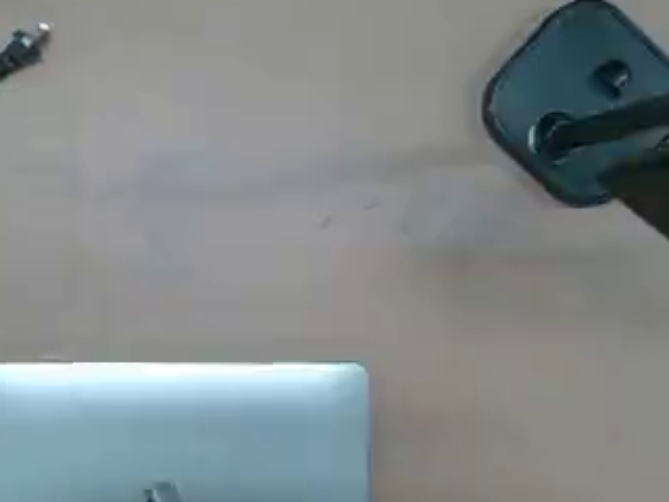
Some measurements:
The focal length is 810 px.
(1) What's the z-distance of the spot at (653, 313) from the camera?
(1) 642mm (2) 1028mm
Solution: 1
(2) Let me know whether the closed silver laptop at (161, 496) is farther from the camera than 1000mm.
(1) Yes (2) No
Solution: 2
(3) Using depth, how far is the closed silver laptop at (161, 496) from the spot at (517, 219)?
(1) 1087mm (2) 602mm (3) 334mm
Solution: 3
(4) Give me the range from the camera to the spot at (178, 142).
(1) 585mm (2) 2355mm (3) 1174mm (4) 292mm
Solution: 1
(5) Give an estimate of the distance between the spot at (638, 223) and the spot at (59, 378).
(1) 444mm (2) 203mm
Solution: 1
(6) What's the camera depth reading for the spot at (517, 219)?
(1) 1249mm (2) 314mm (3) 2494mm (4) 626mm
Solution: 4
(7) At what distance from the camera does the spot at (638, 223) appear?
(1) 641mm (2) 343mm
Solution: 1
